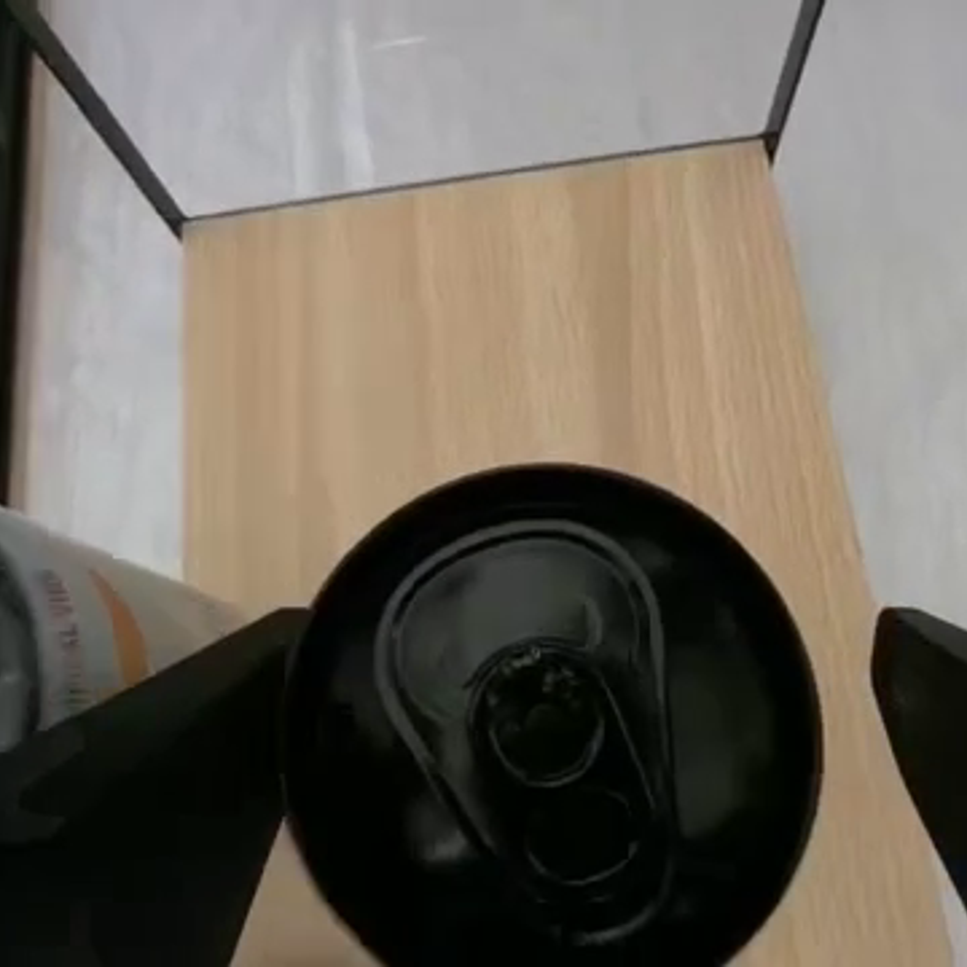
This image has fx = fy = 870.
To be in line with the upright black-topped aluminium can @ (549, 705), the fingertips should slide 6 mm to the left.
